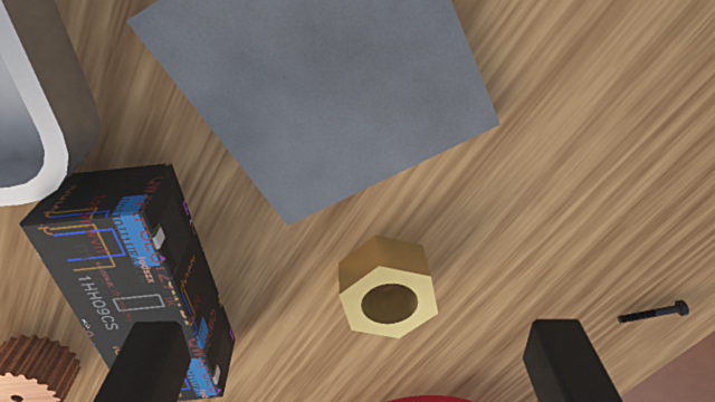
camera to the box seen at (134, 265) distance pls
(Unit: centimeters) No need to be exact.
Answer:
16
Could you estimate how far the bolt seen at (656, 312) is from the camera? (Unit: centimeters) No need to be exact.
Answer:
23
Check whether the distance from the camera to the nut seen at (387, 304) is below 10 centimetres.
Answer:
no
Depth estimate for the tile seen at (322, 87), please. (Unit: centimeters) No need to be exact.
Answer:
16
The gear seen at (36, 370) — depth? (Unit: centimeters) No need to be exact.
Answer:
22
